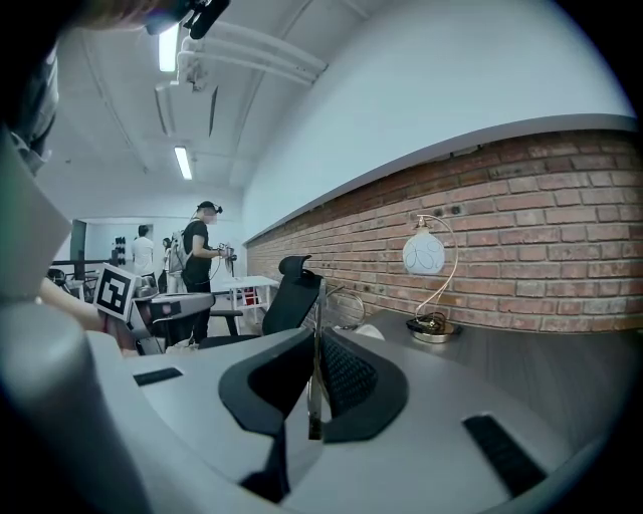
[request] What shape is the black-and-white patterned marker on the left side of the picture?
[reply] The marker is square.
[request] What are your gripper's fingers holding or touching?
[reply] A thin, shiny, metallic-looking object
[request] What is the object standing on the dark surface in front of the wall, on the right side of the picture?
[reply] A lamp
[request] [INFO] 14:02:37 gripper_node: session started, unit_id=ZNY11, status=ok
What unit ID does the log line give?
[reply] ZNY11
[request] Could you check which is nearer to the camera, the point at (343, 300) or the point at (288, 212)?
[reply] The point at (343, 300).
